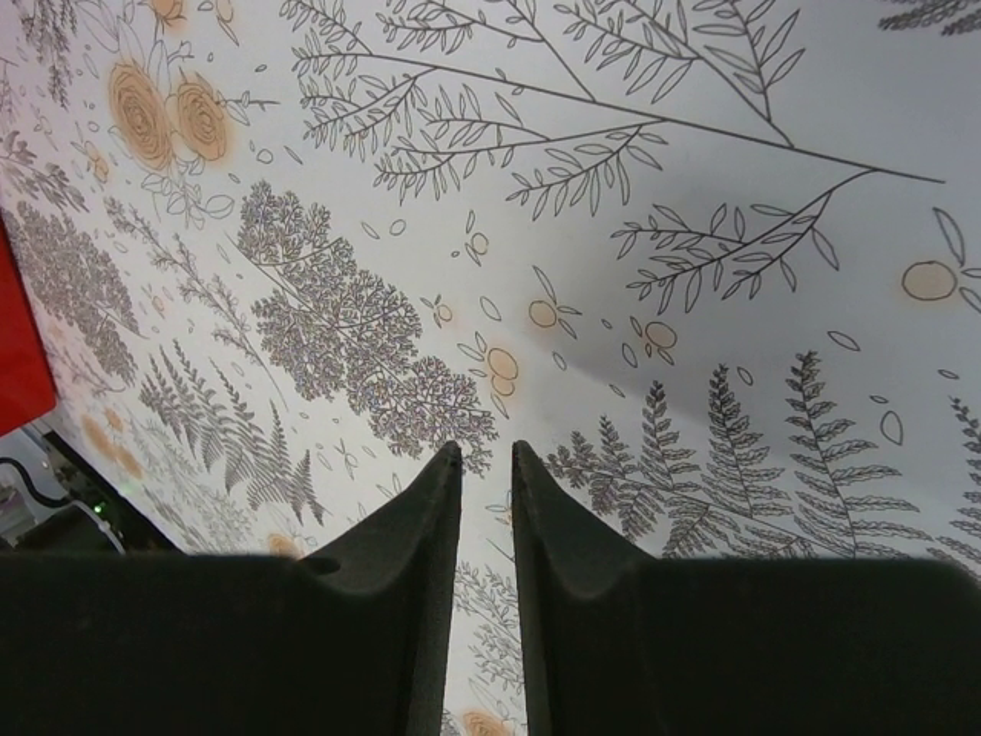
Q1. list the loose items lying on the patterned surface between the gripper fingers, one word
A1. none

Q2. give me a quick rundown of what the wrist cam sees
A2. A white surface printed with dark leafy branches, ferns and small orange round shapes fills most of the view. Two dark gripper fingers reach in from the bottom. Something red is partly visible at the left edge, with a dark area and what looks like a black cable below it.

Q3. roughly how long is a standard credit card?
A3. about 8.6 cm

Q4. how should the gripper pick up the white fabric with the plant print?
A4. pinch a fold gently

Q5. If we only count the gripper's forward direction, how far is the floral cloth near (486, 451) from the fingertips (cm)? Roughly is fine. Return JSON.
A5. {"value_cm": 3}

